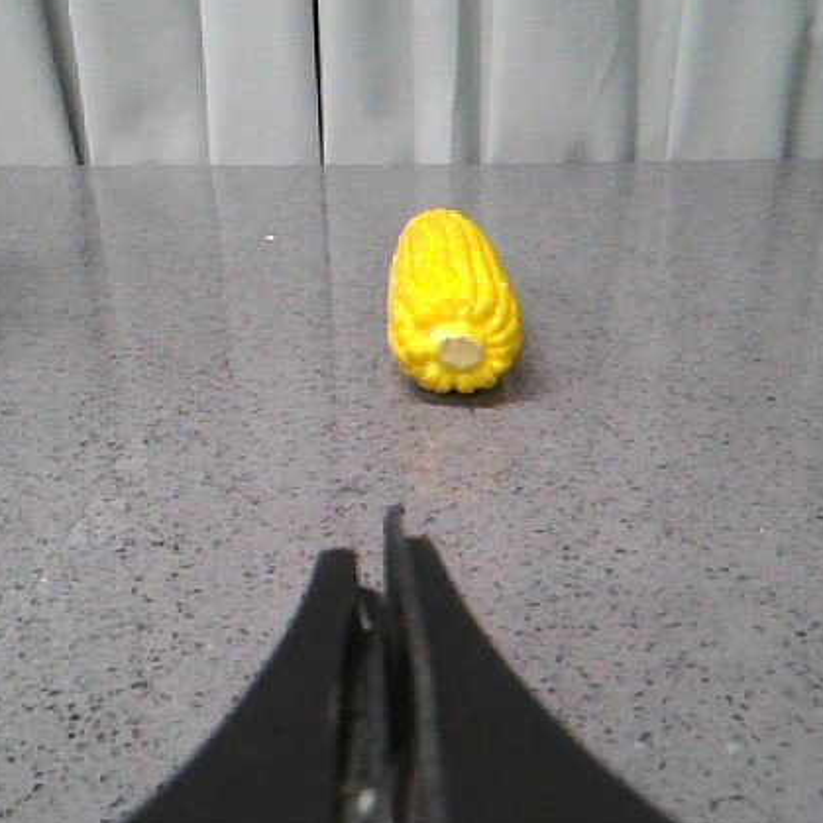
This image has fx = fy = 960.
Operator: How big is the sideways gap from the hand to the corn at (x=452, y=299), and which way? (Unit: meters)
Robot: Maybe 0.029 m right.
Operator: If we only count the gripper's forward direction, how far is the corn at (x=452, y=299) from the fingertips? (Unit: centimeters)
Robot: The corn at (x=452, y=299): 24.8 cm.
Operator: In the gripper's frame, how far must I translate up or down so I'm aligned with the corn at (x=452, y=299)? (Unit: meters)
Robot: Move 0.037 m down.
